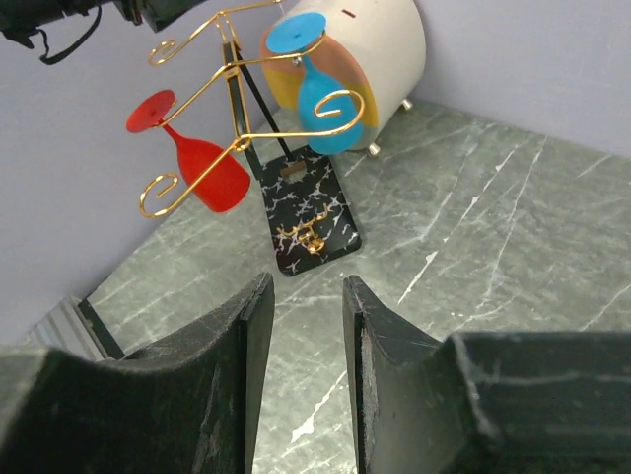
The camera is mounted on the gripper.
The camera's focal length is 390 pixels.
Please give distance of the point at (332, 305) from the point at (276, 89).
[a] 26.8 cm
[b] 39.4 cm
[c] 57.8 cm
[b] 39.4 cm
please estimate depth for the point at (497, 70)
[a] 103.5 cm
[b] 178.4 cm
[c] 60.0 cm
[c] 60.0 cm
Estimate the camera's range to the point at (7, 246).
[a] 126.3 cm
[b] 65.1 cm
[b] 65.1 cm
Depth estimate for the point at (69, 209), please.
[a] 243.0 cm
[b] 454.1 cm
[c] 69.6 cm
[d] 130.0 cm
[c] 69.6 cm
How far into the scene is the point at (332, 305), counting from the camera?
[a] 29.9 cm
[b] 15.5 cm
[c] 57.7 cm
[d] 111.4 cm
[c] 57.7 cm
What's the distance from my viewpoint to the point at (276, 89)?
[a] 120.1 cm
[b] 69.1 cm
[b] 69.1 cm
